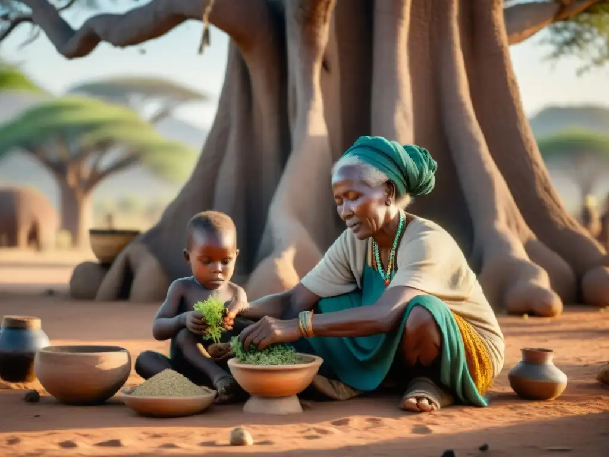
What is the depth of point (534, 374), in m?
4.055
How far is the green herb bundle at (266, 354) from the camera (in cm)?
372.1
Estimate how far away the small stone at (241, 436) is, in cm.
305.3
